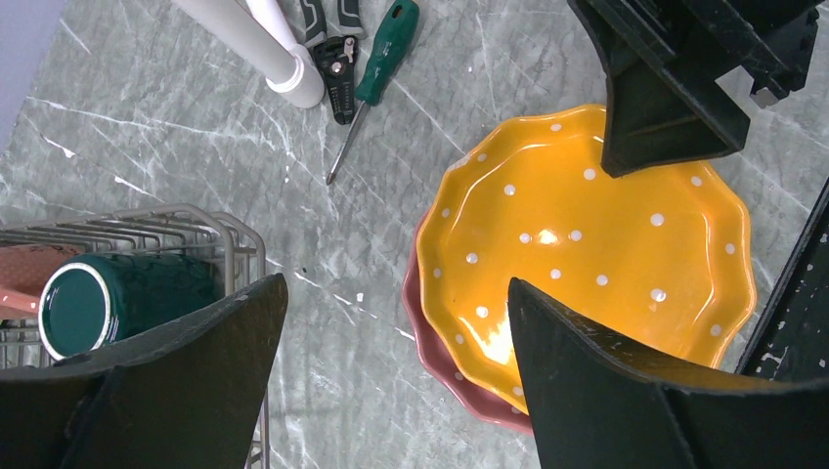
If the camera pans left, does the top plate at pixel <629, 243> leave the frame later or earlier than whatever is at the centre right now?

earlier

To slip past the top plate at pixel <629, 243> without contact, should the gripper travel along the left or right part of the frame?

left

